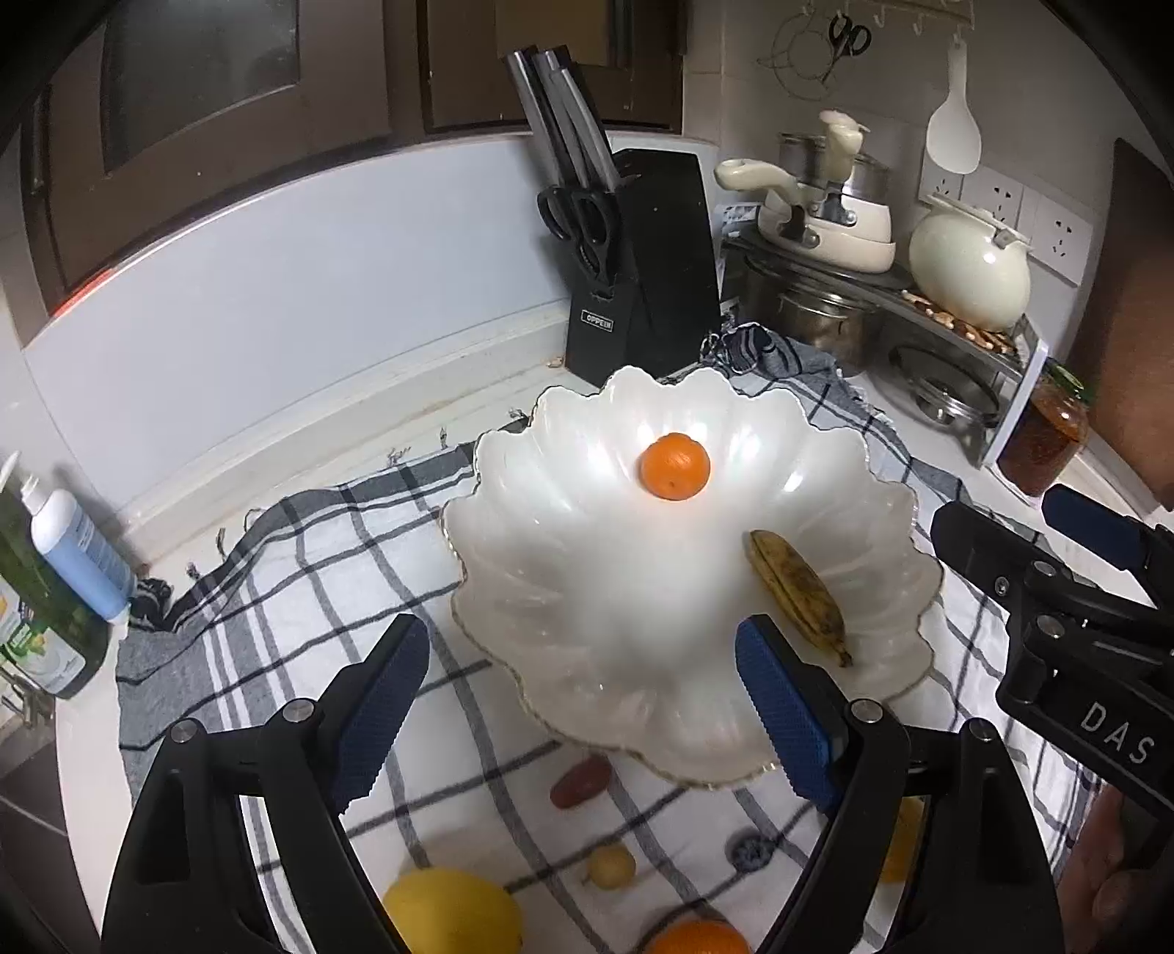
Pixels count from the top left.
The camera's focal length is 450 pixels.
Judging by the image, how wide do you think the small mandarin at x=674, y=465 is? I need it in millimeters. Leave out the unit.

49

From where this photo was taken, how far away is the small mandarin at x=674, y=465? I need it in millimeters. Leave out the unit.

307

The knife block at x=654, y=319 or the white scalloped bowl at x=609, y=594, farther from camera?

knife block

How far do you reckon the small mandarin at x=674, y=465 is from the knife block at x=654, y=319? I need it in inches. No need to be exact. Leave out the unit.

7

